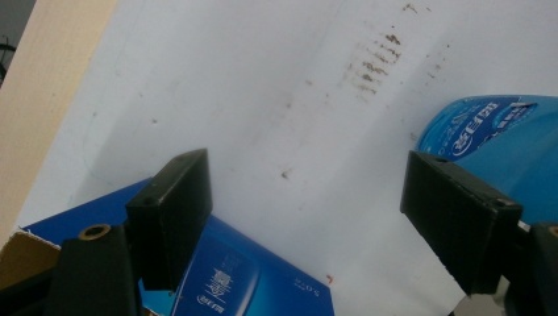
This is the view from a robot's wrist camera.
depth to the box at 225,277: 242 millimeters.
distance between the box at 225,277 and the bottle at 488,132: 235 millimeters.
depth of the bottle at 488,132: 208 millimeters.
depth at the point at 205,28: 297 millimeters.
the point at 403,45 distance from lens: 290 millimeters.
